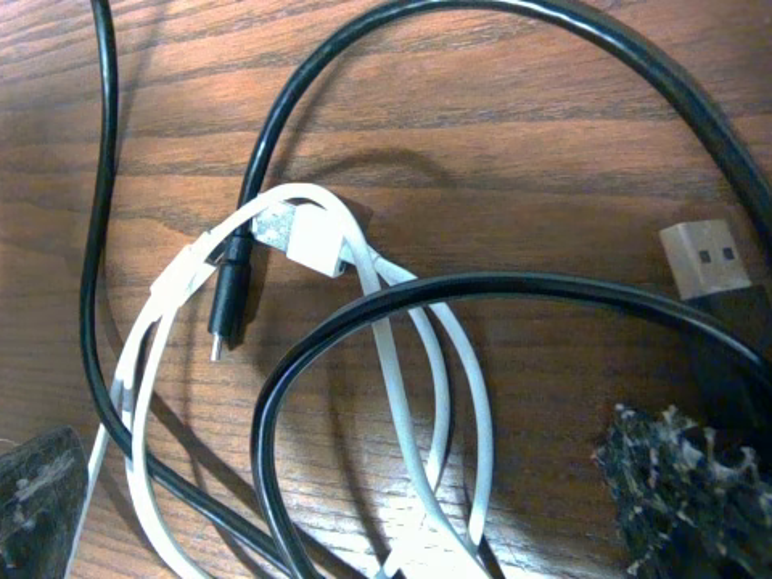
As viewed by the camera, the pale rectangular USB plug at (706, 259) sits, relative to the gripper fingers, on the right.
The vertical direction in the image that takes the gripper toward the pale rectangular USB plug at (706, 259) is up.
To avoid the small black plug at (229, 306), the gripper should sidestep right.
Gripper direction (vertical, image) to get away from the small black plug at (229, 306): down.
